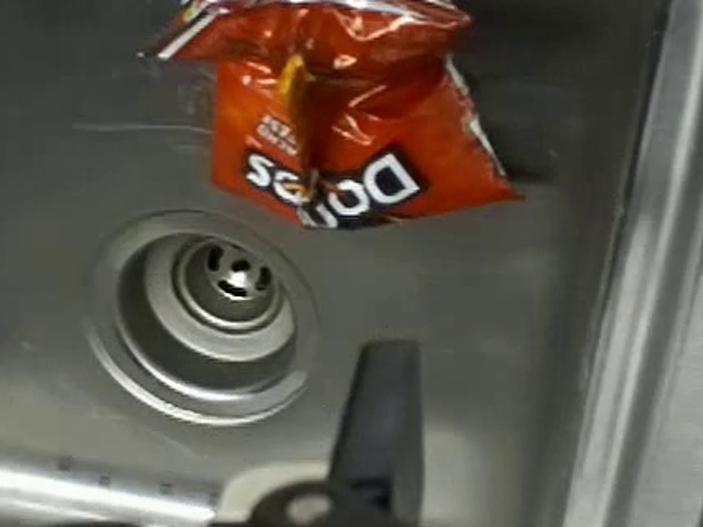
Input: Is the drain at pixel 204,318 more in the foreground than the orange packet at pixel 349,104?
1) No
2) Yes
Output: 1
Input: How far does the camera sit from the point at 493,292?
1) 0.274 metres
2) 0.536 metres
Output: 2
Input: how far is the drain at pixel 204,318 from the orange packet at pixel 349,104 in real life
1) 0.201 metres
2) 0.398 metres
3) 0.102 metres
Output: 1
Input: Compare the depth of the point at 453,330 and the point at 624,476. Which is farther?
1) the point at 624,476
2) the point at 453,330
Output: 2
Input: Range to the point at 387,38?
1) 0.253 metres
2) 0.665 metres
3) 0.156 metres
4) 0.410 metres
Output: 4
